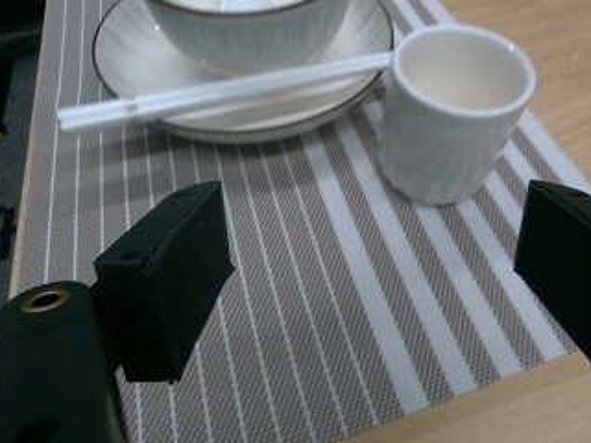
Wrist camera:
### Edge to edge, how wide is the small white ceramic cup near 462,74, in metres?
0.059m

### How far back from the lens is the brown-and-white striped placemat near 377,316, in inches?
7.3in

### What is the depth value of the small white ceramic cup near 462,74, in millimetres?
211mm

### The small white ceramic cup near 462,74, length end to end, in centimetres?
8.9cm

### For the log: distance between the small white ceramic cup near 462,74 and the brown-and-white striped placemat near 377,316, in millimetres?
132mm

